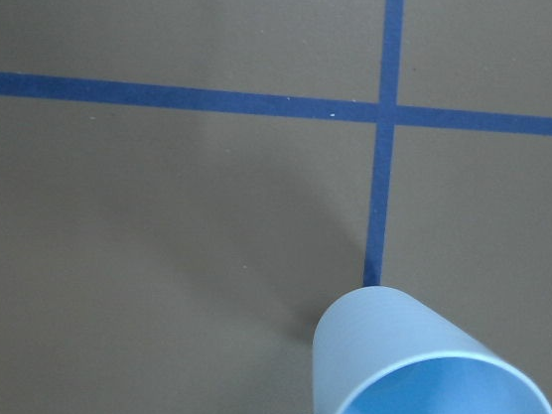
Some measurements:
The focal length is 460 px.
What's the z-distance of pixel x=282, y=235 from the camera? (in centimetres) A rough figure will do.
23 centimetres
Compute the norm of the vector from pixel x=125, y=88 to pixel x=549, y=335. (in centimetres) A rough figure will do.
27 centimetres
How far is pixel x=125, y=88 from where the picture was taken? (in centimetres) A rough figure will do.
21 centimetres
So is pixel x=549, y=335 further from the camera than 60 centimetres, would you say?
no
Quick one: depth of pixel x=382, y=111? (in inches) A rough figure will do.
9 inches
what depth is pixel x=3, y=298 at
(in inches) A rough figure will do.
8 inches
